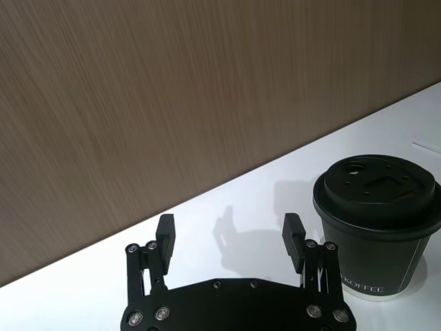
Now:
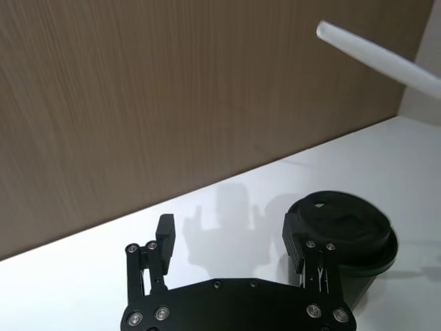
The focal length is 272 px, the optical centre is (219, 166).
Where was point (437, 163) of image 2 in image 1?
out of view
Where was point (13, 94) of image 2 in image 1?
[50, 106]
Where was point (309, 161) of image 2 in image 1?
[349, 138]
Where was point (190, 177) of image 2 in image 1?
[224, 168]
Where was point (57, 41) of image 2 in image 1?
[80, 52]
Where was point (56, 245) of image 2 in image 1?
[105, 244]
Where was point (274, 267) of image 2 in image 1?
hidden
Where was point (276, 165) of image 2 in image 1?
[313, 147]
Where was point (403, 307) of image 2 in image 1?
out of view
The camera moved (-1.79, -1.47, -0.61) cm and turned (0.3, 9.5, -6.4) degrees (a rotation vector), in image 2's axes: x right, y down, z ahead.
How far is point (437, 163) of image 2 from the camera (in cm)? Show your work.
Same point in image 1: out of view, so can't triangulate
Depth ≈ 44.4 cm
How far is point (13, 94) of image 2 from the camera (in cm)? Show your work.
Same point in image 1: (50, 106)
Lens distortion: small
With the camera's turn undone = (50, 106) rotated by (-0.3, -9.5, 6.4) degrees = (-11, 76)
Shift in x = -11 − 13 = -24 px
Pixels from centre = -11 − 219 = -230 px
Depth = (focal length × move right − pixels from centre × move ahead) / shift = (272 × (-1.79) − (-230) × (-0.61)) / (-24) = (-486.88 − 140.3) / (-24) = -627.18 / (-24) = 26.1 cm
